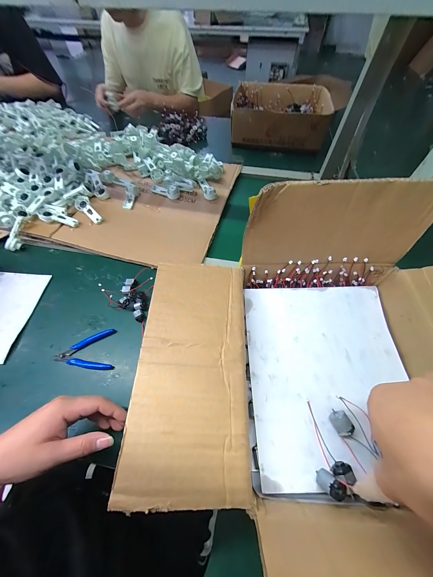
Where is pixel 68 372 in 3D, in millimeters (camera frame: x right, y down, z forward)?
(-286, 163, 413)

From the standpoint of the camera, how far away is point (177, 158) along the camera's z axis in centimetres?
64.2

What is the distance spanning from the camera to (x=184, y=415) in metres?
0.208

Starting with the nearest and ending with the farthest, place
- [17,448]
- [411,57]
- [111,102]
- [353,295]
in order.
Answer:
[17,448]
[353,295]
[411,57]
[111,102]

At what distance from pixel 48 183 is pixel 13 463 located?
2.077 ft

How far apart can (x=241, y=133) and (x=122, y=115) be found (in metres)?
0.490

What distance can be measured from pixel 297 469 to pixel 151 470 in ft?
0.511

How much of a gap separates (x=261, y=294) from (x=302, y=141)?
774 mm

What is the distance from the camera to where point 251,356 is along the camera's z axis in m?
0.303

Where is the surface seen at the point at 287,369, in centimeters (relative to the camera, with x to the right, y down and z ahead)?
(9.8, 11.1, 29.4)

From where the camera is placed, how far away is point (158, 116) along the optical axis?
0.817 meters

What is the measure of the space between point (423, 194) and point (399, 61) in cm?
53.2

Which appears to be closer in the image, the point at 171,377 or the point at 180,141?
the point at 171,377

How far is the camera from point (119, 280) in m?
0.514

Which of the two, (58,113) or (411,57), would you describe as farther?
(58,113)

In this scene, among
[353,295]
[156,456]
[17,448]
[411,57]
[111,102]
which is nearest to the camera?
[156,456]

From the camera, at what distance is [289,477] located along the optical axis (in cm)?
22.7

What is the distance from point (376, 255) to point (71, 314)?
583 millimetres

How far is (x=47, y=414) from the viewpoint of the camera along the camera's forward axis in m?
0.267

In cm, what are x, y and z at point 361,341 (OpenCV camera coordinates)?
(20.9, 7.7, 30.7)

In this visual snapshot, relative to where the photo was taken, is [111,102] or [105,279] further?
[111,102]

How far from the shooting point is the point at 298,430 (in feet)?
0.824

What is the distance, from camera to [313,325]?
1.056 ft
